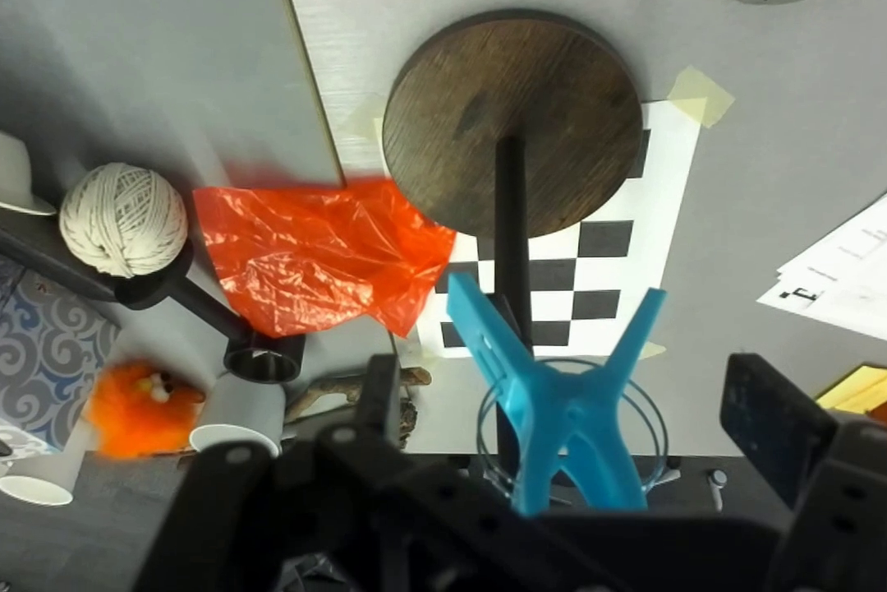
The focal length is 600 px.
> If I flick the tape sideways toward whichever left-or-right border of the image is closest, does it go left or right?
right
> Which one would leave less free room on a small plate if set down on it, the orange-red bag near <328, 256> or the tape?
the orange-red bag
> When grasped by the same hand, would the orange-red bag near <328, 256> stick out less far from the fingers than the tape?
no
